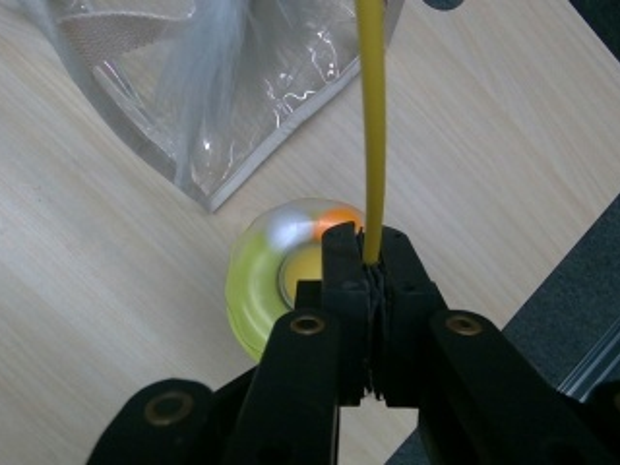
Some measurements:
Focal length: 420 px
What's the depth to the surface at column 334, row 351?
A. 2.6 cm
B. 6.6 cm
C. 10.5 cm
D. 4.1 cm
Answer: B.
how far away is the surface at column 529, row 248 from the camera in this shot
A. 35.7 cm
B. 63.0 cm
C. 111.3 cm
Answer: A.
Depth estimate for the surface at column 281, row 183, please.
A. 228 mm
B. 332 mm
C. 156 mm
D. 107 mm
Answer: B.
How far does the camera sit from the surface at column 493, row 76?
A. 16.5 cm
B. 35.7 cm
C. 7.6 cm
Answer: B.
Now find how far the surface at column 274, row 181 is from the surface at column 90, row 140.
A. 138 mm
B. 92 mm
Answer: A.
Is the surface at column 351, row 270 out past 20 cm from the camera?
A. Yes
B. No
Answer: B.
